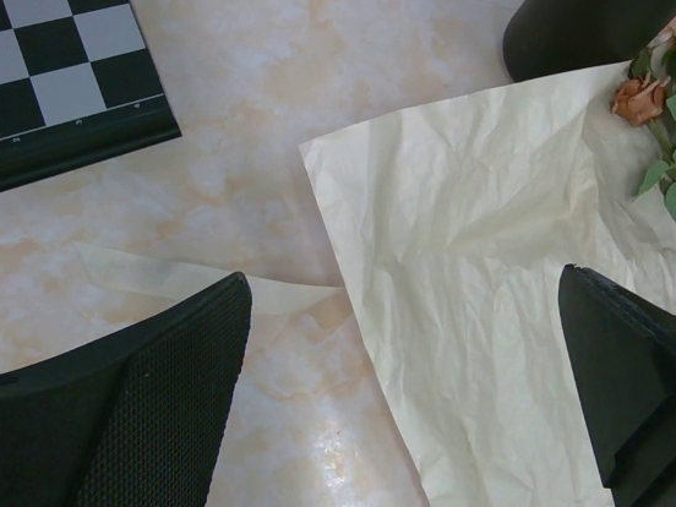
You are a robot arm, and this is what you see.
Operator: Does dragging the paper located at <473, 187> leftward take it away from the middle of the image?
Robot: No
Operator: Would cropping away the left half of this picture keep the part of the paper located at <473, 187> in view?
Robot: Yes
